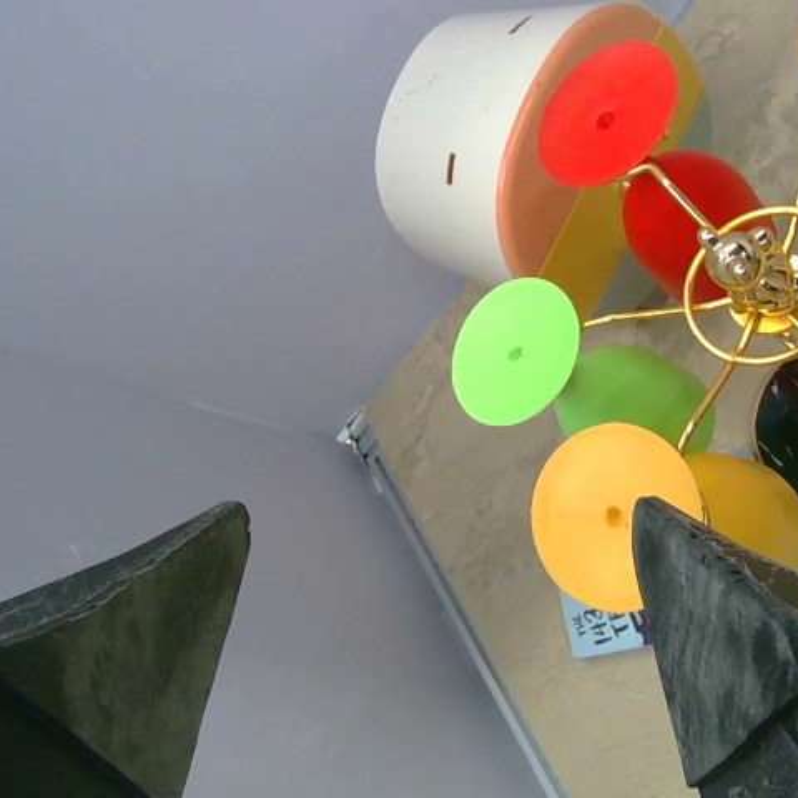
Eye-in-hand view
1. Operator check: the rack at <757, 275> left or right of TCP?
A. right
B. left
A. right
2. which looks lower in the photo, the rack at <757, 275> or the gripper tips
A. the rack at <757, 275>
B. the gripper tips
B. the gripper tips
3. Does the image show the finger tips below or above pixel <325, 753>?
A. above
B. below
A. above
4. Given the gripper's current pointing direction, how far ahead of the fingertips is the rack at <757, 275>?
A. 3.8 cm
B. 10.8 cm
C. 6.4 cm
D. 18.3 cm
B. 10.8 cm
